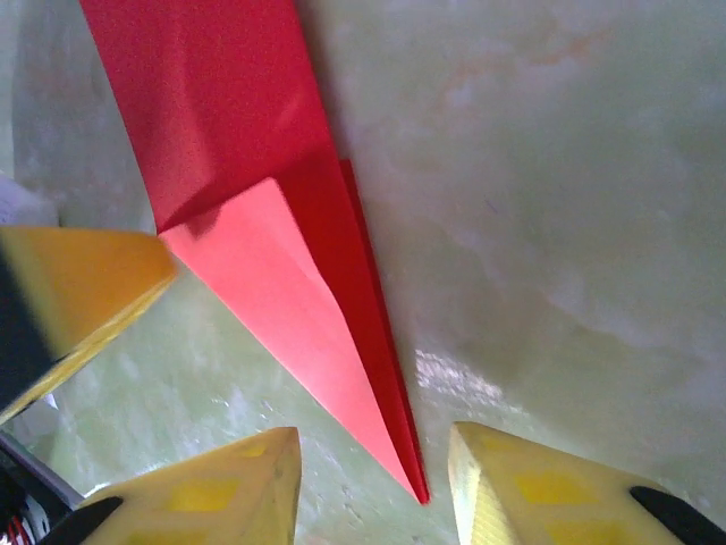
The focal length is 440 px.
Question: Depth reading at the spot at column 76, row 144?
Answer: Approx. 208 mm.

Question: Please report the distance between the lens and the spot at column 505, row 491.
Answer: Approx. 64 mm.

Question: Tell me the distance from the camera to the spot at column 201, row 418.
Answer: Approx. 186 mm.

Question: Pick the farther one: the spot at column 227, row 377 or the spot at column 660, row 409.
Answer: The spot at column 227, row 377.

